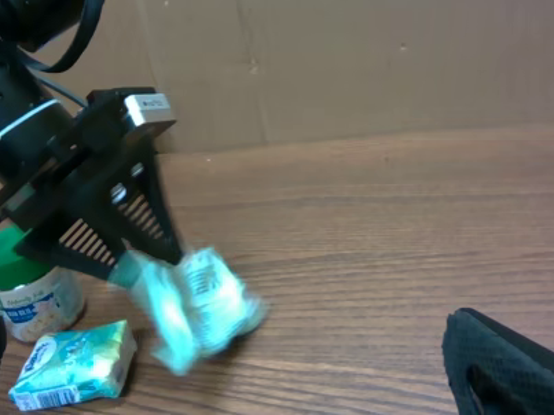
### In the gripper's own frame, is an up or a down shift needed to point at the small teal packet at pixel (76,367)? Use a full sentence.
For pointing at the small teal packet at pixel (76,367), the required vertical shift in the gripper's frame is down.

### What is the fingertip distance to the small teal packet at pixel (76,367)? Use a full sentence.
Measured at the fingertips, my distance to the small teal packet at pixel (76,367) is 25.3 centimetres.

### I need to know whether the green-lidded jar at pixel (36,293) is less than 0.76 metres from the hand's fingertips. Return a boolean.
true

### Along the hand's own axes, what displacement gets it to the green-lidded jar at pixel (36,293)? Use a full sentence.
The fingertips will meet the green-lidded jar at pixel (36,293) after a gripper-frame move of 15.8 centimetres left, 16.8 centimetres down and 20.7 centimetres forward.

